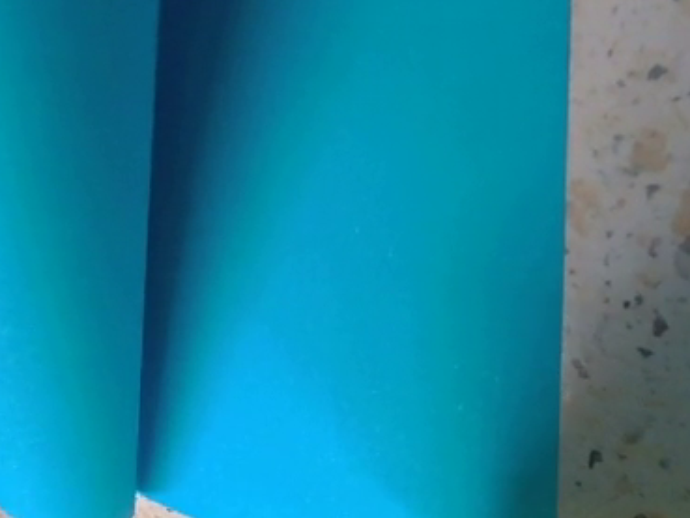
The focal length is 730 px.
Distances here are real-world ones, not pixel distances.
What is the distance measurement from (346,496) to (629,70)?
0.07 meters

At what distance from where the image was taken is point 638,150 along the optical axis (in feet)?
0.23

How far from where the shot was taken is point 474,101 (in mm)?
79

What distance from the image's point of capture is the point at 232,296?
112 mm

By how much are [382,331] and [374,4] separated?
0.130ft

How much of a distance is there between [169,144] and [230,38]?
20 mm

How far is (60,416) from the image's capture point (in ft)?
0.36

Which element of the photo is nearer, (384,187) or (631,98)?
(631,98)

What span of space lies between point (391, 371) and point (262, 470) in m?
0.04

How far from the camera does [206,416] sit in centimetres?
12.6

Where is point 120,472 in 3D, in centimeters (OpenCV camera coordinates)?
(-3.7, 3.6, 12.6)

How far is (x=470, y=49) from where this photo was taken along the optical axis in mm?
78

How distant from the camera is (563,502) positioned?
8.6cm

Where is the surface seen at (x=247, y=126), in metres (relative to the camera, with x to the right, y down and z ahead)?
(-0.012, -0.017, 0.100)

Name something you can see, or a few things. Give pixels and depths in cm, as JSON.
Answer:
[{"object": "sheet", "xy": [10, 249], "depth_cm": 9.4}]

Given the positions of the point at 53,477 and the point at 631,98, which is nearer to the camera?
the point at 631,98

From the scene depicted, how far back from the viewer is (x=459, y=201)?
0.274 feet

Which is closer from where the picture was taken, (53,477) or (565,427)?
(565,427)
